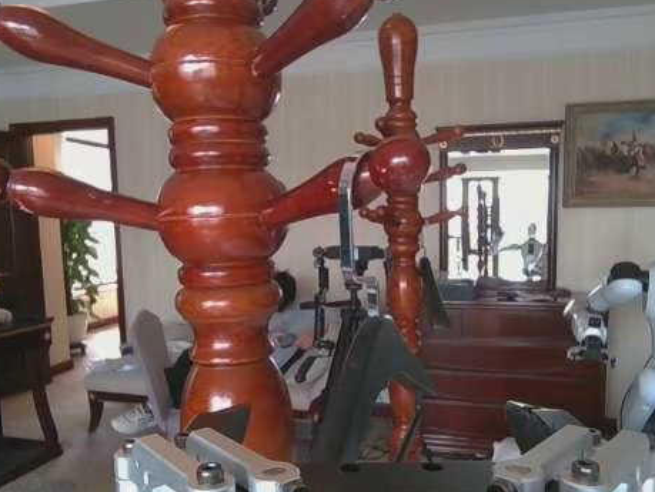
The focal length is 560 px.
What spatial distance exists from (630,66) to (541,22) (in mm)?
568

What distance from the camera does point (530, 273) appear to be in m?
3.398

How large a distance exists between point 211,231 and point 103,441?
3.489 m

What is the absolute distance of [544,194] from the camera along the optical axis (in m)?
3.349

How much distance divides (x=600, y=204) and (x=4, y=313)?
132.88 inches

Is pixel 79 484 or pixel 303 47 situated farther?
pixel 79 484

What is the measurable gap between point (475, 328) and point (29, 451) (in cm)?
257.6

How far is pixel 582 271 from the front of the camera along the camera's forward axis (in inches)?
131.36

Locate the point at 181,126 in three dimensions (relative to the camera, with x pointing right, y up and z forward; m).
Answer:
(-0.093, 0.077, 0.373)

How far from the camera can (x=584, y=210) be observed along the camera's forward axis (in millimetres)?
3319

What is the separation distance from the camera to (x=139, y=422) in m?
3.042

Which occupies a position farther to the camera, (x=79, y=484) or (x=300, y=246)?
(x=300, y=246)

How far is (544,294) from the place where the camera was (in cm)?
320.3

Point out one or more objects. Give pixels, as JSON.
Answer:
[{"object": "black clothes hanger", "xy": [368, 365]}]

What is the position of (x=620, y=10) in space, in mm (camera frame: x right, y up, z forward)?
(1659, 1333, 3200)

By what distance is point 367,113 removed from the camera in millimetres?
3677

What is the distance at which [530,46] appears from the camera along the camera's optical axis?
3373mm

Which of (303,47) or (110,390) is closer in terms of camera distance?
(303,47)
